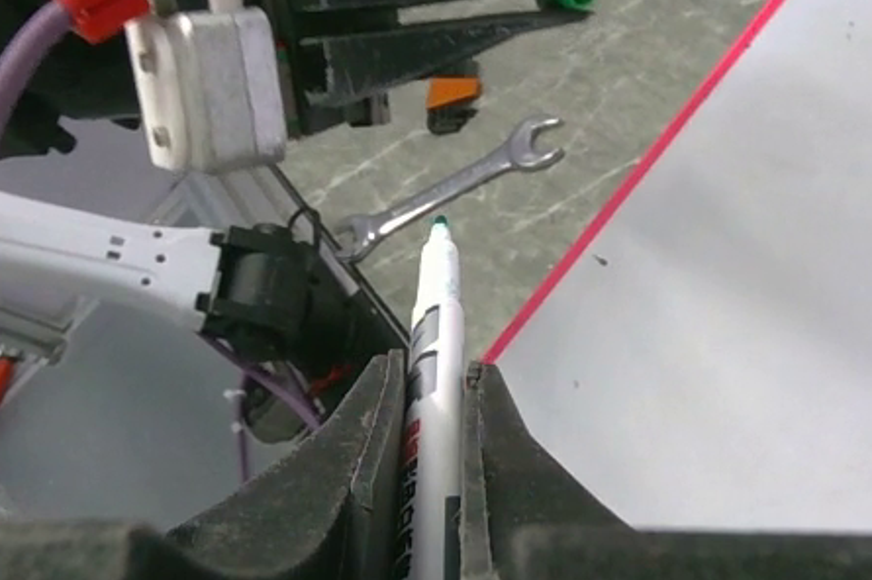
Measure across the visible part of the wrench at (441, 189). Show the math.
Real span: about 18.9 cm
Edges: (342, 238), (534, 144)
Apparent span = sqrt((534 - 342)^2 + (238 - 144)^2) = 214 px
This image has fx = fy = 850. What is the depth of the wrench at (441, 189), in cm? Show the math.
Distance = focal length * real span / apparent span = 850 * 18.9 / 214 = 75.1 cm
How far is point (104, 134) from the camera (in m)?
0.807
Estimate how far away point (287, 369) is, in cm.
65.1
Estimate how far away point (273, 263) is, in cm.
59.4
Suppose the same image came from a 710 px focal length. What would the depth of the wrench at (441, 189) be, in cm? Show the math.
Distance = focal length * real span / apparent span = 710 * 18.9 / 214 = 62.7 cm
